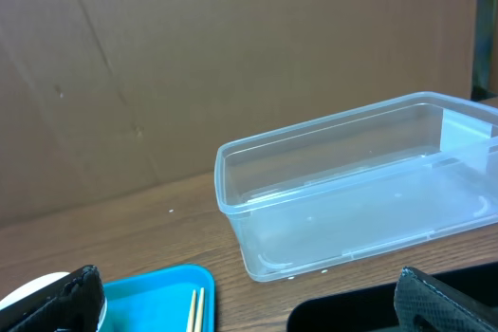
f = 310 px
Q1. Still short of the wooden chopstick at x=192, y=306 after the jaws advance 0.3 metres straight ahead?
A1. No.

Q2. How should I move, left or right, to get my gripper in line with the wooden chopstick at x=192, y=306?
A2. Left, I think.

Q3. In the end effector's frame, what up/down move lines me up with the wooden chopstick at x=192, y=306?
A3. It's 0.197 metres down.

